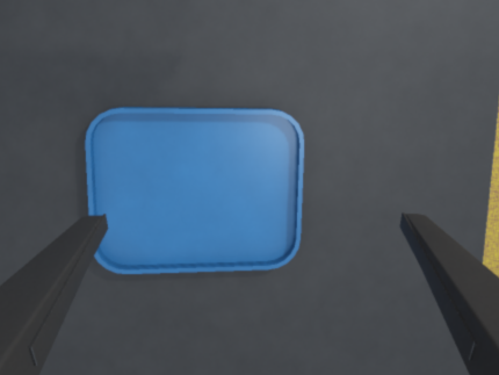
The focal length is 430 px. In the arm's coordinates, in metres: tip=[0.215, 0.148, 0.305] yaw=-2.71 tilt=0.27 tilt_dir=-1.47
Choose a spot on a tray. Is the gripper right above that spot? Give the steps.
Tray: at (195, 188)
Where the gripper would land: (226, 110)
Offset right in the picture ≈ -0.031 m
Offset up in the picture ≈ -0.077 m
Picture right, in the arm's axes = (cos(yaw), sin(yaw)) = (cos(-2.71), sin(-2.71)) = (-0.908, -0.418)
Picture up, in the arm's axes = (-sin(yaw), cos(yaw)) = (0.418, -0.908)
Move = offset right · picture right + offset up · picture up = -0.031 · (-0.908, -0.418) + (-0.077) · (0.418, -0.908) = (-0.004, 0.083) m
Goal = tip + move = (0.215, 0.148) + (-0.004, 0.083) = (0.211, 0.231) m
Distance to move = √((-0.004)² + 0.083²) = 0.083 m
Lined up (within 0.02 m)? 0.083 ≥ 0.02, so no
